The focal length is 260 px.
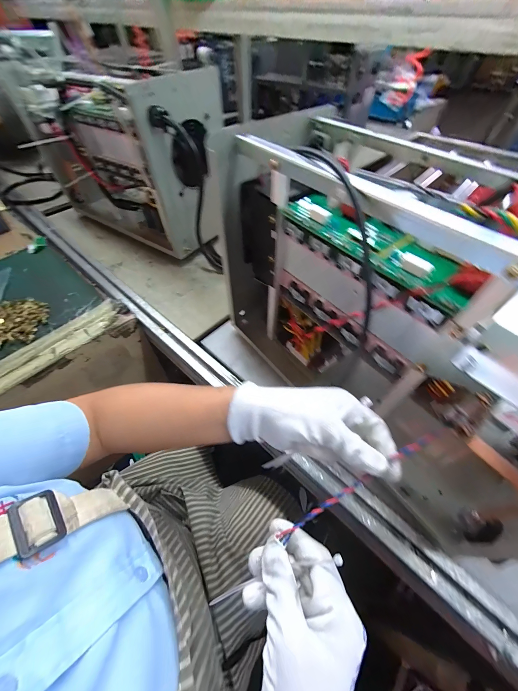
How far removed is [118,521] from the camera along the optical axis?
0.743 feet

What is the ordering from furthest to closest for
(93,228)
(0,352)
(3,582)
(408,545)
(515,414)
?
1. (93,228)
2. (0,352)
3. (408,545)
4. (515,414)
5. (3,582)

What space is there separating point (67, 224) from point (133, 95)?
515 mm

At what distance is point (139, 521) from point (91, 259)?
2.200 ft

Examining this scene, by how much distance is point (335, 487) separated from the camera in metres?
0.348

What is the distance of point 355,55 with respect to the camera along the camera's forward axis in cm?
110.5

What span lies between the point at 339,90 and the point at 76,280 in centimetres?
154.2

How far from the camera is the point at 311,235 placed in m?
0.272

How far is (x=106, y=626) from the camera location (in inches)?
6.77

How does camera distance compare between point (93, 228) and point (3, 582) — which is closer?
point (3, 582)

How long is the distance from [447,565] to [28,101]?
4.022 ft

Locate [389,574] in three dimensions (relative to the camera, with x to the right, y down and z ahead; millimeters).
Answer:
(400, 698, 781)

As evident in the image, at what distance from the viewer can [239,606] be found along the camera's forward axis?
0.371 metres

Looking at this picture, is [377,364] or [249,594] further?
[377,364]

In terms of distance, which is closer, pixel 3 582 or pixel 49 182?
pixel 3 582

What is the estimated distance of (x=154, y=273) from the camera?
2.026 ft

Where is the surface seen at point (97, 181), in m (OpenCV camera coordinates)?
(-0.423, -0.429, 0.669)

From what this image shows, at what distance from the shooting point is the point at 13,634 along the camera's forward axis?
146 mm

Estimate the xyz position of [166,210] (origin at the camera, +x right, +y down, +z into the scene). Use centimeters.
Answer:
(-22.7, -33.4, 63.1)

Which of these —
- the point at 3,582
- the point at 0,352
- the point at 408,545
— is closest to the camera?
the point at 3,582

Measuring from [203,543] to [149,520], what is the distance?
24.0cm

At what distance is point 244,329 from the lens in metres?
0.514

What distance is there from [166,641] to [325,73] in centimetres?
189.2
